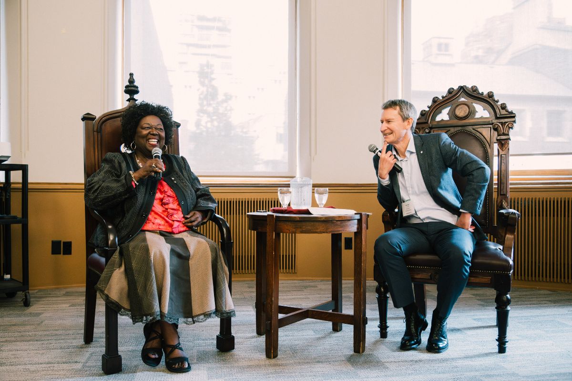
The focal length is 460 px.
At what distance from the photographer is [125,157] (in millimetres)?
2291

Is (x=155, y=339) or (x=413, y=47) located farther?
(x=413, y=47)

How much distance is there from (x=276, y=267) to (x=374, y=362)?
60 cm

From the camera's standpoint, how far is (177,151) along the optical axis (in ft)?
8.59

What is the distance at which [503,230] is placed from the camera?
7.93ft

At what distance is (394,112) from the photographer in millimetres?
2533

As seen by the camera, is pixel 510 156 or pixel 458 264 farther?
pixel 510 156

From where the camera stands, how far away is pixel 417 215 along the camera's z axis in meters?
2.47

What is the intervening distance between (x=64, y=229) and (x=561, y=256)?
3.88 meters

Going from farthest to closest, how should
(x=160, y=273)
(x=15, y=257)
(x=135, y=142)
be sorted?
(x=15, y=257)
(x=135, y=142)
(x=160, y=273)

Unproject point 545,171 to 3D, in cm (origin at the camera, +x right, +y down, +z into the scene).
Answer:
(211, -15, 379)

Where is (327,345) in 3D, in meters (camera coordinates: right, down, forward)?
(0.20, 0.76, 2.27)

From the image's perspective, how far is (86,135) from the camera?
236 cm

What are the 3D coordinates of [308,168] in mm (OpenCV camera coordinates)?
(196, -191, 4012)

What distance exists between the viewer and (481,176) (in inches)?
93.4

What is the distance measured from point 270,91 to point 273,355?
2.60m

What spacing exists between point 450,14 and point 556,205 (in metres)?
1.83

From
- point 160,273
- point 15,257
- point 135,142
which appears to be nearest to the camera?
point 160,273

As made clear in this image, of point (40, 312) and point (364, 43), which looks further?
point (364, 43)

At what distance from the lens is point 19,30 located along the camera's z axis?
11.6 ft

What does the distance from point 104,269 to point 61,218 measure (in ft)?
6.17

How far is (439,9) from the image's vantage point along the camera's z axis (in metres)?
4.03

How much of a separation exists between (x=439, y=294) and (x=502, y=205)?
0.81 metres
